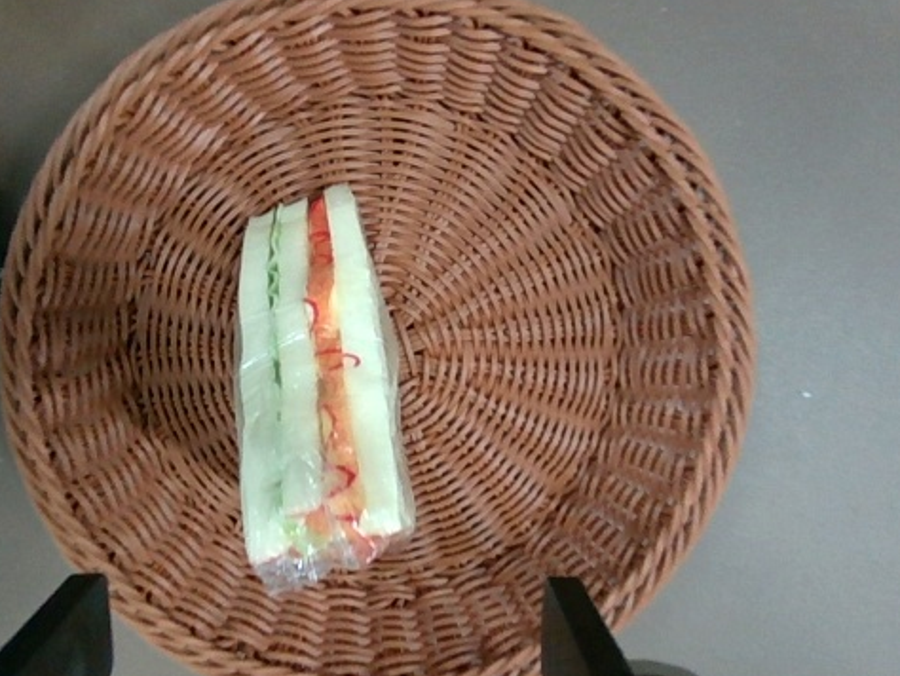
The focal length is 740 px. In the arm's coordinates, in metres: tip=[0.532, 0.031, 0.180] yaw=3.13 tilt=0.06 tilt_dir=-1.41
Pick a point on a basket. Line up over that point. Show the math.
Basket: at (572, 321)
Spot straight below the gripper: (346, 506)
Gap right in the picture ≈ 0.091 m
Gap up in the picture ≈ 0.047 m
Picture right, in the arm's axes = (cos(yaw), sin(yaw)) = (cos(3.13), sin(3.13)) = (-1.000, 0.012)
Picture up, in the arm's axes = (-sin(yaw), cos(yaw)) = (-0.012, -1.000)
Move = gap right × picture right + gap up × picture up = 0.091 × (-1.000, 0.012) + 0.047 × (-0.012, -1.000) = (-0.092, -0.046) m
New position = tip + move = (0.532, 0.031) + (-0.092, -0.046) = (0.440, -0.015) m
Length of the move = √((-0.092)² + (-0.046)²) = 0.103 m
Already lined up (within 0.02 m)? 0.103 ≥ 0.02, so no
